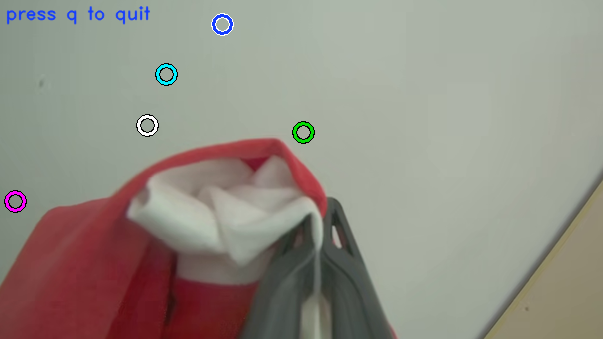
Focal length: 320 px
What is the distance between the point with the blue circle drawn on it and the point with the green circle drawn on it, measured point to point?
roughly 7.0 inches
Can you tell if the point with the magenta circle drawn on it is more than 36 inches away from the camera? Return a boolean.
false
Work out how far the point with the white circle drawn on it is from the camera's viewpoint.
roughly 17.3 inches
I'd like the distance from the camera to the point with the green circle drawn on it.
roughly 17.3 inches
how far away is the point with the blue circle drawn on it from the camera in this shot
roughly 17.2 inches
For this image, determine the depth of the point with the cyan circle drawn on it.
roughly 17.0 inches
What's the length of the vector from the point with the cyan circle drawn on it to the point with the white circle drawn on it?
roughly 2.9 inches
